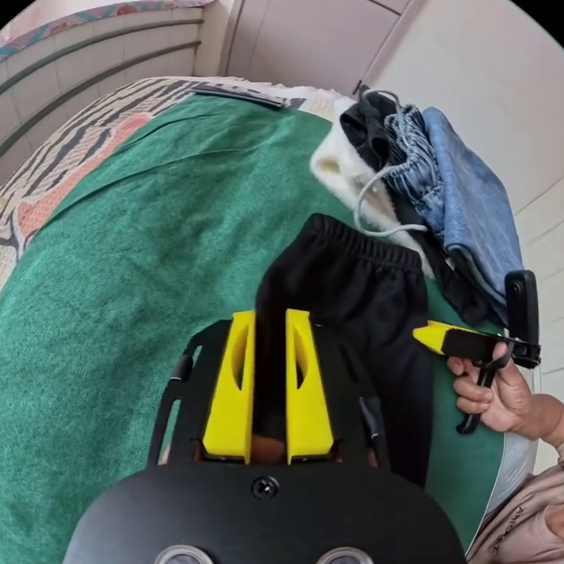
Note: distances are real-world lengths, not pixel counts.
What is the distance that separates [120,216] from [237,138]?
249 mm

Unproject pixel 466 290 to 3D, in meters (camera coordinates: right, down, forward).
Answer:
(0.361, 0.002, 0.351)

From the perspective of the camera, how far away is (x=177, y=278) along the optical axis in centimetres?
22.1

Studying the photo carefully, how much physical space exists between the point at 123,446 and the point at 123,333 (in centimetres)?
10.8

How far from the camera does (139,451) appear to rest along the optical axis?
0.443 feet

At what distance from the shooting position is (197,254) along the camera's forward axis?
241mm

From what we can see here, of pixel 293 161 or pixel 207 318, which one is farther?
pixel 293 161

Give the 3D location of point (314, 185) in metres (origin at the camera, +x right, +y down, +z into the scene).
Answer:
(0.052, -0.156, 0.345)

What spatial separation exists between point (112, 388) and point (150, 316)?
7.9 centimetres

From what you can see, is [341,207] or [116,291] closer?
[116,291]

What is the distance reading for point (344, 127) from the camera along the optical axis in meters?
0.312

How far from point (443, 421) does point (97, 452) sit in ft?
1.435

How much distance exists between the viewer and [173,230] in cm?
23.9

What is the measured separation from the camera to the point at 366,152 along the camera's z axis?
0.310 m

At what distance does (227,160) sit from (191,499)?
1.258 feet

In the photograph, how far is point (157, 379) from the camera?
17.2 cm

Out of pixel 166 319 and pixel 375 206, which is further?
pixel 375 206

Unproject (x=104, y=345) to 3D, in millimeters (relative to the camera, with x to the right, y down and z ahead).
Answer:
(-167, 54, 162)

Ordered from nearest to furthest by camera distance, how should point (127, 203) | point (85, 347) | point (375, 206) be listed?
point (85, 347)
point (127, 203)
point (375, 206)

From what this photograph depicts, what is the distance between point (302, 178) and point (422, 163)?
183 mm

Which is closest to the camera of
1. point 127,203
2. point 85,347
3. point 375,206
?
point 85,347

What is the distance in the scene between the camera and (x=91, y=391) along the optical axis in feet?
0.459

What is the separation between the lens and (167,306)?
0.671 feet
